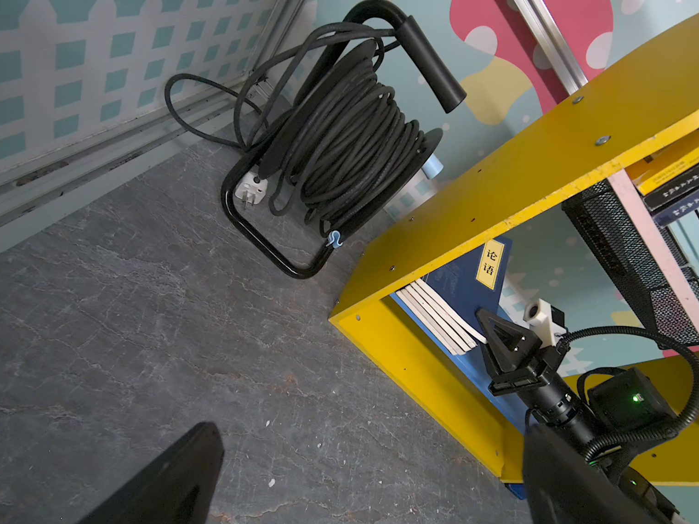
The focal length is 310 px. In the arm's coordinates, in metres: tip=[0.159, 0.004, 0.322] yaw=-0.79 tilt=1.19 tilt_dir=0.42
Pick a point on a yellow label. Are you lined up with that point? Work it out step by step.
Yellow label: pixel (493, 257)
Going straight down, the gripper lands at: (147, 471)
Offset right in the picture ~ 0.343 m
Offset up in the picture ~ 0.272 m
Picture right, in the arm's axes = (cos(yaw), sin(yaw)) = (cos(-0.79), sin(-0.79)) = (0.704, -0.710)
Picture up, in the arm's axes = (-sin(yaw), cos(yaw)) = (0.710, 0.704)
Move = offset right * picture right + offset up * picture up = 0.343 * (0.704, -0.710) + 0.272 * (0.710, 0.704) = (0.435, -0.052) m
Goal = tip + move = (0.159, 0.004) + (0.435, -0.052) = (0.594, -0.048) m
Distance to move = sqrt(0.435**2 + (-0.052)**2) = 0.438 m
Lined up (within 0.02 m)? 0.438 >= 0.02, so no
